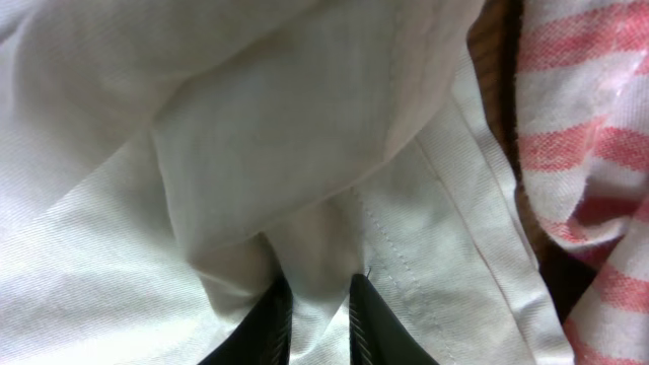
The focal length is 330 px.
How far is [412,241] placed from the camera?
0.289ft

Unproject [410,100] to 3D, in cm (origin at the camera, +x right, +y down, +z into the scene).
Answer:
(2.0, -1.8, 7.3)

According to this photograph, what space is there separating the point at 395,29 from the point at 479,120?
30mm

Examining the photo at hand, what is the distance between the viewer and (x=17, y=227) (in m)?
0.081

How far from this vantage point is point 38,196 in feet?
0.257

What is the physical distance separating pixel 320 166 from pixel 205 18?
39mm

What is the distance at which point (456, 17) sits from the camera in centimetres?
6.9

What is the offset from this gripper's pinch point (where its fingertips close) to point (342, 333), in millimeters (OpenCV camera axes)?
(6, 10, 3)

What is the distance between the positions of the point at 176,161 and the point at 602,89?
92 mm

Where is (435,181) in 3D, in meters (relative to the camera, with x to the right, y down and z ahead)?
(0.029, 0.000, 0.083)

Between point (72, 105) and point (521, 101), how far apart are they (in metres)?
0.097

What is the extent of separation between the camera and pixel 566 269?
98mm

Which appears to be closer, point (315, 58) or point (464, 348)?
point (315, 58)

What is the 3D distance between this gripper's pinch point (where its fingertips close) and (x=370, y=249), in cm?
2.2

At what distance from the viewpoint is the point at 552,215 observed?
7.6cm

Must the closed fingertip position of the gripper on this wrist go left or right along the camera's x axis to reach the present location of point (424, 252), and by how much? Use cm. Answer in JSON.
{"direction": "right", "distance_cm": 2.8}

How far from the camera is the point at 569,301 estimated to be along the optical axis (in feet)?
0.336

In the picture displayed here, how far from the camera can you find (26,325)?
3.51 inches

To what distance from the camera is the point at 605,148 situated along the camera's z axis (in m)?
0.076

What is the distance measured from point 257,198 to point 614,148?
0.277ft

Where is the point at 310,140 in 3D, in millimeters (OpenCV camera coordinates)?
(-2, -9, 76)

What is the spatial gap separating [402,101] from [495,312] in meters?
0.067
